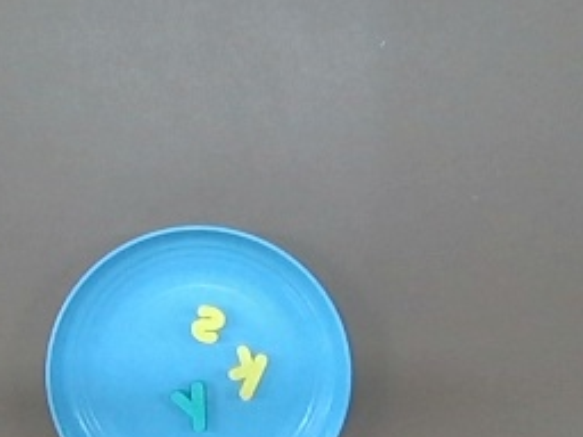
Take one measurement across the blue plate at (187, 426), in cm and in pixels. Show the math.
True span ≈ 19.7 cm
Edges: (46, 374), (349, 374)
Span in the image = 349 - 46 = 303 px
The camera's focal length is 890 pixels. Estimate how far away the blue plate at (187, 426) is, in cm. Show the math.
Depth = focal length · true span / span in the image = 890 · 19.7 / 303 = 57.9 cm
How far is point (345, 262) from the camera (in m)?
0.588
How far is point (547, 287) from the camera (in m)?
0.592
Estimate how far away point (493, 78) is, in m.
0.571
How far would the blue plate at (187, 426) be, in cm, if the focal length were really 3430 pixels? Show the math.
Depth = focal length · true span / span in the image = 3430 · 19.7 / 303 = 223.0 cm
